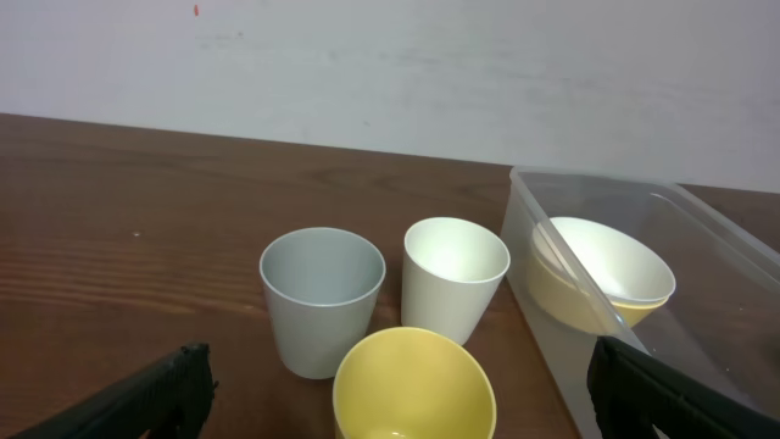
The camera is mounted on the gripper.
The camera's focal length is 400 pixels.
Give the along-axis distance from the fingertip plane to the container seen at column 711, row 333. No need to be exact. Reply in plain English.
Roughly 0.20 m ahead of the tips.
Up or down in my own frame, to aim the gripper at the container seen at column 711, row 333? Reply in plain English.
For pointing at the container seen at column 711, row 333, the required vertical shift in the end effector's frame is down.
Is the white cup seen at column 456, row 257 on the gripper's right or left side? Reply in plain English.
Right, no doubt.
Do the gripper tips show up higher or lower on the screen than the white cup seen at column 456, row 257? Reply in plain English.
In the shot, the gripper tips appear lower than the white cup seen at column 456, row 257.
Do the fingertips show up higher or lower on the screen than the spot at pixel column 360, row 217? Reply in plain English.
In the photo, the fingertips appear lower than the spot at pixel column 360, row 217.
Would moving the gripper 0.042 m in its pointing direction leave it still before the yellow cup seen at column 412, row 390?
yes
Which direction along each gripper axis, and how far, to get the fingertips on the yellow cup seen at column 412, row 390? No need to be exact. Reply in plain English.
It's 0.01 m right, 0.11 m down and 0.09 m forward in the gripper's frame.
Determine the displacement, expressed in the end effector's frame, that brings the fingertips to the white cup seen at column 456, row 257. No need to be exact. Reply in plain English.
The fingertips will meet the white cup seen at column 456, row 257 after a gripper-frame move of 0.05 m right, 0.10 m down and 0.21 m forward.
